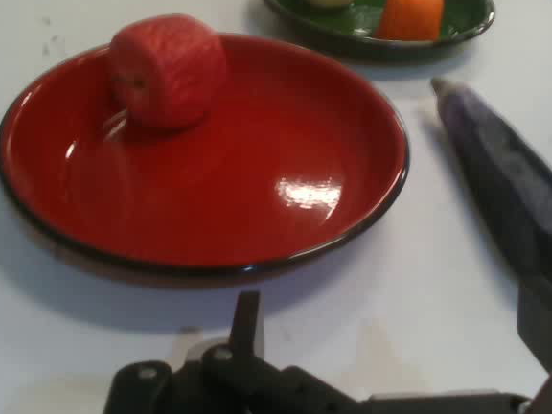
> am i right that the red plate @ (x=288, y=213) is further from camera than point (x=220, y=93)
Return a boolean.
false
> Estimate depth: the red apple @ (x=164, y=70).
about 36.5 centimeters
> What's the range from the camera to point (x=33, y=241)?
about 32.1 centimeters
